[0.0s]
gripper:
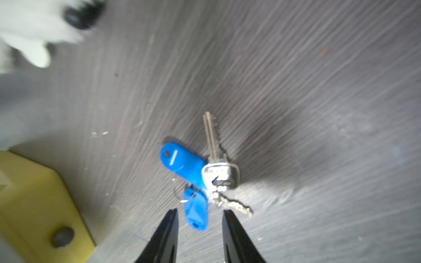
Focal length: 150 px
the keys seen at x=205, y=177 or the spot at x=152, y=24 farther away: the keys seen at x=205, y=177
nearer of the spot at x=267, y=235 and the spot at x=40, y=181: the spot at x=267, y=235
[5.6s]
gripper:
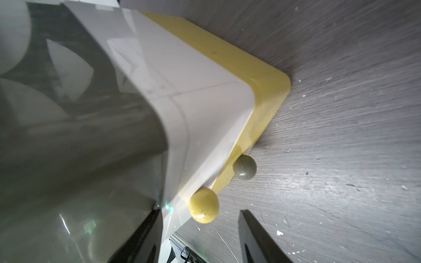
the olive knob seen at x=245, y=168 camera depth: 17.2 centimetres
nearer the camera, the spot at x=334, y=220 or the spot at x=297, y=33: the spot at x=297, y=33
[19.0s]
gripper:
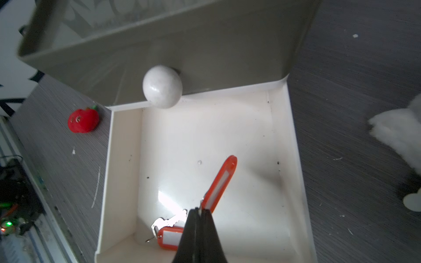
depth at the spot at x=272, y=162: 16.6 centimetres
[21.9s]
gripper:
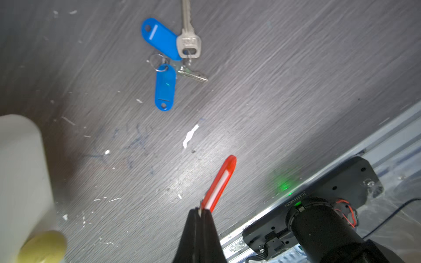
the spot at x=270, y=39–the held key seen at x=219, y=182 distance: 14.7 centimetres
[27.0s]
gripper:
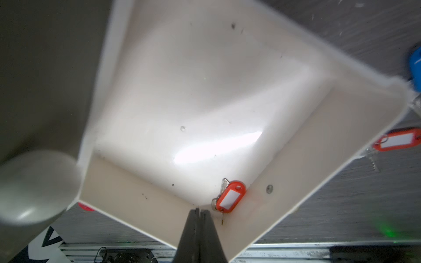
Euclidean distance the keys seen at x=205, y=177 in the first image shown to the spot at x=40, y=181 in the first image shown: 27.6 centimetres
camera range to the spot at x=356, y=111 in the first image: 6.4 centimetres
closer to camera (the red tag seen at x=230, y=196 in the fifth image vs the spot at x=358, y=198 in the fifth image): the red tag seen at x=230, y=196 in the fifth image
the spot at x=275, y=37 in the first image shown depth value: 6.6 centimetres
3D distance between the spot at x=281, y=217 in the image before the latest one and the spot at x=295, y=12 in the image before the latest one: 24.5 centimetres
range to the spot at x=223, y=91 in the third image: 13.3 centimetres
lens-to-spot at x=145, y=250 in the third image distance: 17.6 centimetres
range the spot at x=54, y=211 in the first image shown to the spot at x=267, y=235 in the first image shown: 31.2 centimetres
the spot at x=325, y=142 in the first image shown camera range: 7.3 centimetres
